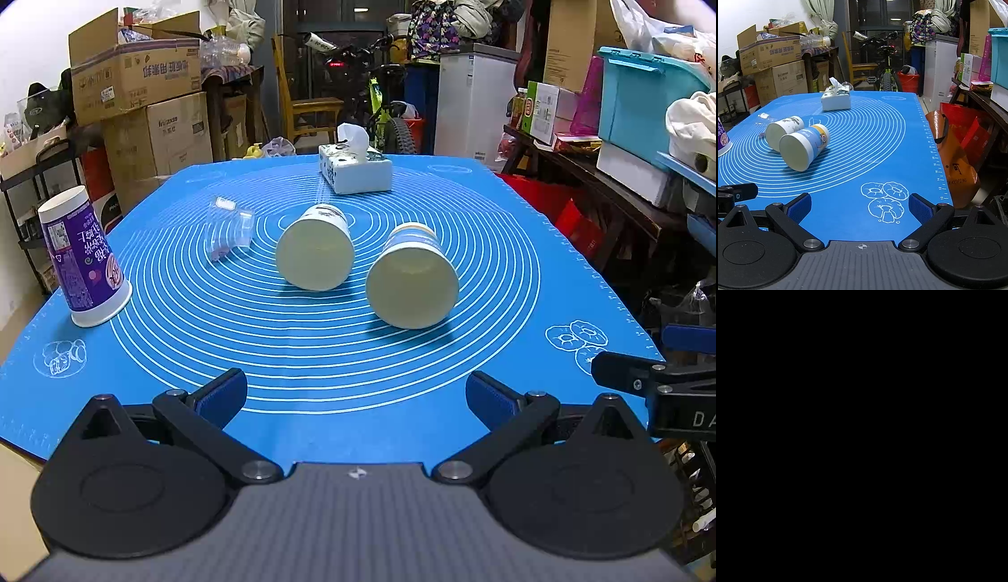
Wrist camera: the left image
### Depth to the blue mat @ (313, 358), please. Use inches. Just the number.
9.4

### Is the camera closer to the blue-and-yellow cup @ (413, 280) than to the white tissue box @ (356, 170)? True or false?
True

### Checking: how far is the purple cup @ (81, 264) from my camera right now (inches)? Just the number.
8.9

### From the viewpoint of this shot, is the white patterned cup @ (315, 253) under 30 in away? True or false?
True

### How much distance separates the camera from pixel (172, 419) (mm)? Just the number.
74

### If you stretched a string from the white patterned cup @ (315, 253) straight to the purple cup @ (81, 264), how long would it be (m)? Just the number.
0.222

